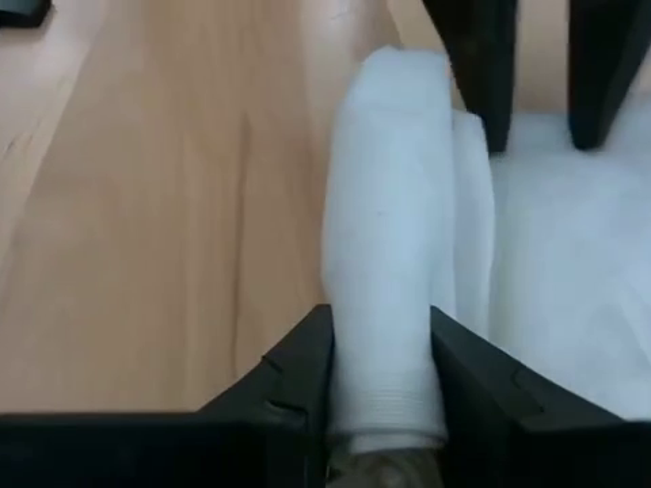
### I need the actual distance from the point at (183,105) to the napkin at (554,271), not the on-screen one.
~139 millimeters

### Identify whichever of the point at (225,45) and the napkin at (554,271) lies farther from the camera.
the point at (225,45)

### What's the distance from my viewpoint to the point at (322,153)?
~151 millimeters

### Depth-wise, how much farther is the point at (224,87) than the point at (479,54)?
~35 millimeters

### Estimate the distance between the camera and the point at (132,27).
~197 millimeters

### camera to the point at (183,105) distance pls
~166 millimeters

### Checking: how far is the point at (225,45) from the point at (479,54)?
~107 millimeters

### How far back from the lens is the point at (129,31)?
~195 millimeters

